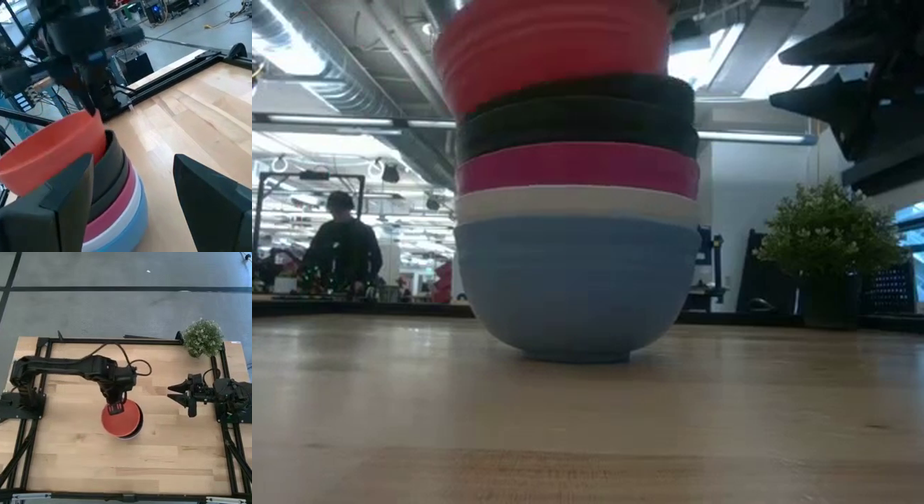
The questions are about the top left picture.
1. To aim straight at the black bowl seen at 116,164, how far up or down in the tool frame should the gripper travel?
down by 0.078 m
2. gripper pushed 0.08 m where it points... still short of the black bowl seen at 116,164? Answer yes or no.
yes
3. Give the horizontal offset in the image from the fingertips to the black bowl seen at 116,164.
left by 0.011 m
